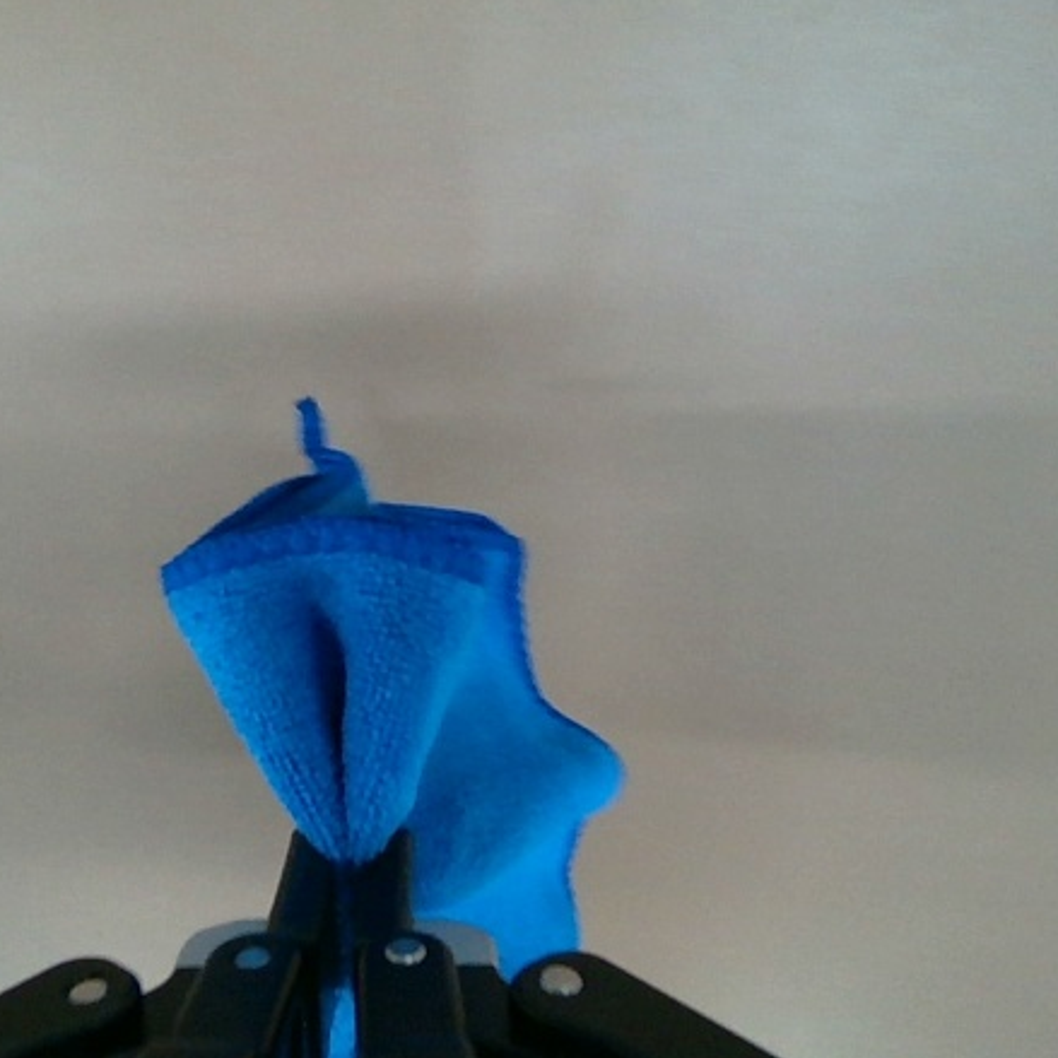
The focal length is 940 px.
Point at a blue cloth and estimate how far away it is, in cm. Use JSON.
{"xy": [350, 625], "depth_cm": 14.1}
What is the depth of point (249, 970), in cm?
11.4
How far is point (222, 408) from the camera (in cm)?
41.7
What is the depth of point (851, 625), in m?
0.389
